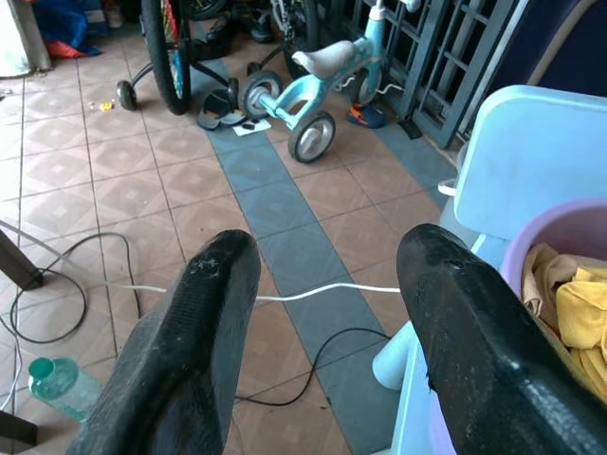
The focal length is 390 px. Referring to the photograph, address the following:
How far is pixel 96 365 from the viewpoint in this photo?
0.83 meters

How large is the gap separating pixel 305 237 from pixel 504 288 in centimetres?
99.2

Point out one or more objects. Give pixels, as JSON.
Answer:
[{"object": "white cable", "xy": [311, 292]}, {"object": "black cable", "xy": [315, 364]}]

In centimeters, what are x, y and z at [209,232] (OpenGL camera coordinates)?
(-26.4, -1.6, -104.7)

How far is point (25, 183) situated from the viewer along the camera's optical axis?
3.612 ft

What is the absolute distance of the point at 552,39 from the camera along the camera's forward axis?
1213 millimetres

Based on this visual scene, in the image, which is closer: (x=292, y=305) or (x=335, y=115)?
(x=292, y=305)

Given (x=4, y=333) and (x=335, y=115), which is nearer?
(x=4, y=333)

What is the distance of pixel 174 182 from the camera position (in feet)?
3.76

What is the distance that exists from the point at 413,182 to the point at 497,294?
1200 mm

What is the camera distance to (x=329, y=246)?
104.3cm

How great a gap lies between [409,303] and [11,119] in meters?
1.57

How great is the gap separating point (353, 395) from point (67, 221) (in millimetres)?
867

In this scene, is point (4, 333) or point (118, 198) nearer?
point (4, 333)

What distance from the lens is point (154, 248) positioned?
1.01 meters

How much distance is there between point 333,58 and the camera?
3.910ft

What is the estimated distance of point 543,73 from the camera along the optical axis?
4.260 feet

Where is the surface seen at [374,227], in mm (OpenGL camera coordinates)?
(193, -3, -1093)
